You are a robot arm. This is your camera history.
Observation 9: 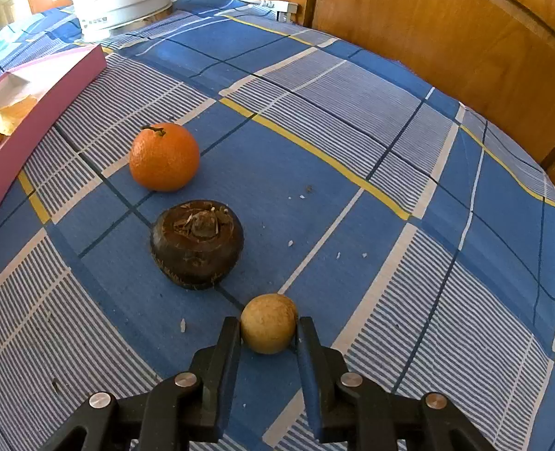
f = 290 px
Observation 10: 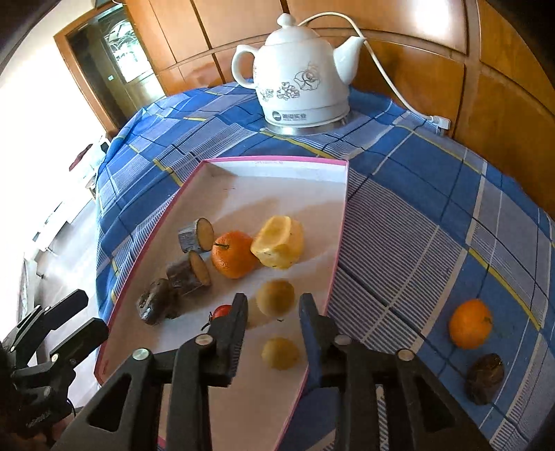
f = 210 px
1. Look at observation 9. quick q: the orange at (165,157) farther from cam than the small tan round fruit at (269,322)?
Yes.
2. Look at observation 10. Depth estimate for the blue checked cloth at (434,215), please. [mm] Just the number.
178
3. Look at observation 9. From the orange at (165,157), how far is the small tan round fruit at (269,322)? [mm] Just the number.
99
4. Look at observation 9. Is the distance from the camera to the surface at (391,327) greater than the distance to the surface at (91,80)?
No.
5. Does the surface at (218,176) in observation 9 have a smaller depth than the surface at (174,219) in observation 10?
Yes.
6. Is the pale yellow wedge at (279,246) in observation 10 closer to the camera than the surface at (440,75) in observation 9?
Yes.
